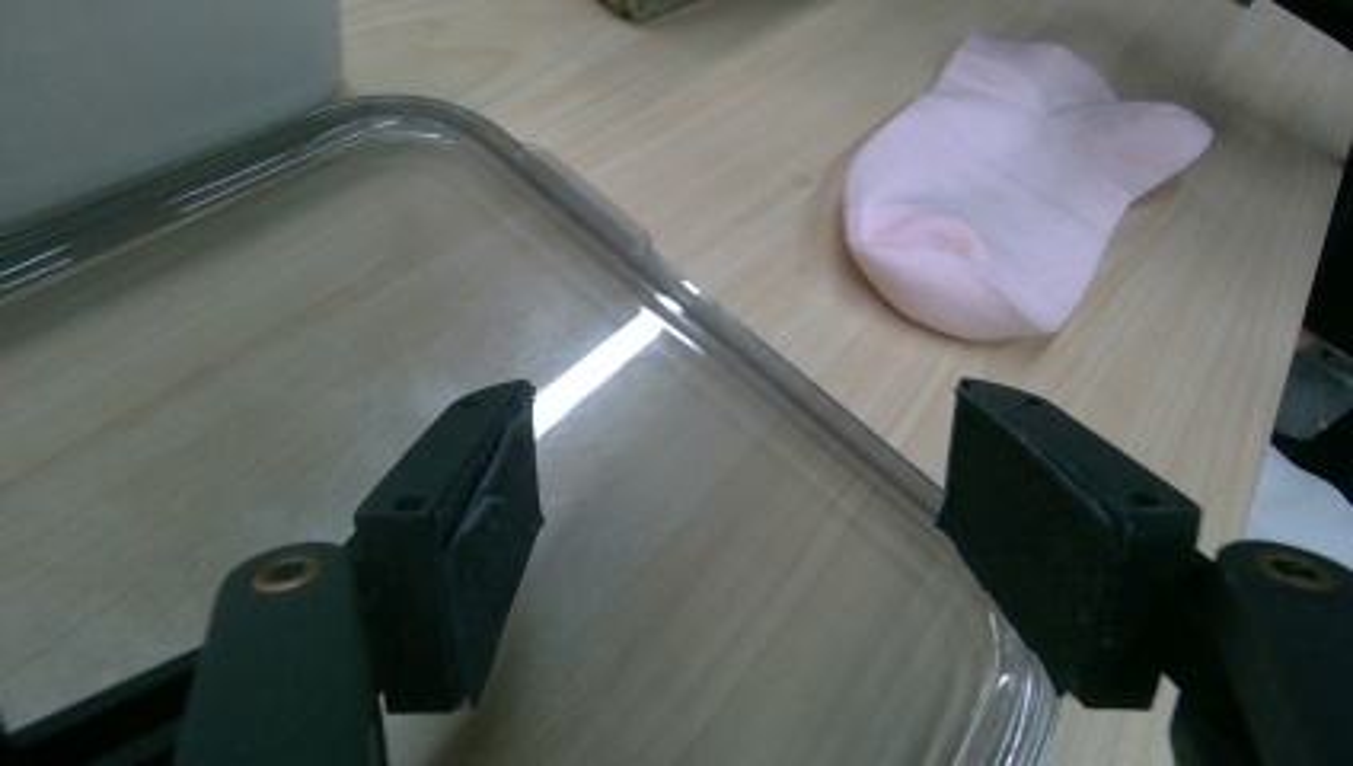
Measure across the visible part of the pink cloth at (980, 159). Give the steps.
Actual size ~ 7.8 cm
Opposite edges: (913, 105), (1099, 255)
Size in the image = sqrt((1099 - 913)**2 + (255 - 105)**2) = 239 px
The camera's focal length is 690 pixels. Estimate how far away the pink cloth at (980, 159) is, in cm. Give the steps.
Depth = focal length * actual size / size in the image = 690 * 7.8 / 239 = 22.5 cm
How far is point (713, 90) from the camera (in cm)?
21.7
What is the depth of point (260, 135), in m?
0.16
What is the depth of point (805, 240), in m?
0.19
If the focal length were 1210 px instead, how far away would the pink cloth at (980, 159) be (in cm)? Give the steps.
Depth = focal length * actual size / size in the image = 1210 * 7.8 / 239 = 39.5 cm
